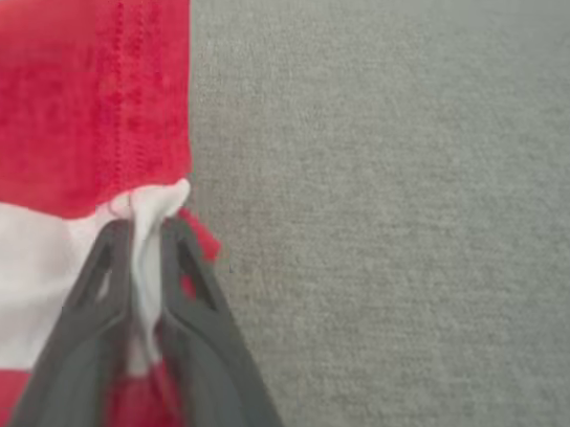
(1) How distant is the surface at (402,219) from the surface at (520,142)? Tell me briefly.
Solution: roughly 5.6 cm
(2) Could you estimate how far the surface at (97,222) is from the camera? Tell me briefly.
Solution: The depth is 10.6 cm.
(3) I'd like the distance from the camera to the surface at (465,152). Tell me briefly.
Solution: The camera is 17.1 cm from the surface at (465,152).
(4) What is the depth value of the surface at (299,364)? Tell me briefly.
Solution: Roughly 11.3 cm.
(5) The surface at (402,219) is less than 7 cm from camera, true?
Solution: no
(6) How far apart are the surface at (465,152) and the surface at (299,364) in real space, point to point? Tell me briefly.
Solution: Around 9.2 cm.
